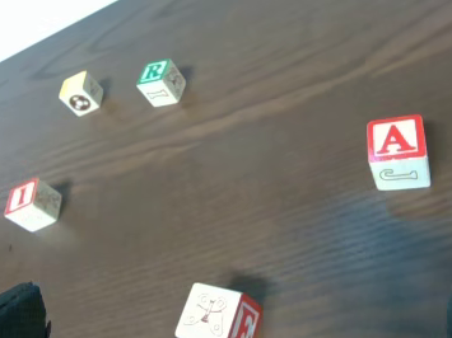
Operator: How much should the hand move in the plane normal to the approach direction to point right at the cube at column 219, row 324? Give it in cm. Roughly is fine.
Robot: left: 1cm, down: 9cm
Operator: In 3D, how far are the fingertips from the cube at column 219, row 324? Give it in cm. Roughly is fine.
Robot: 12cm
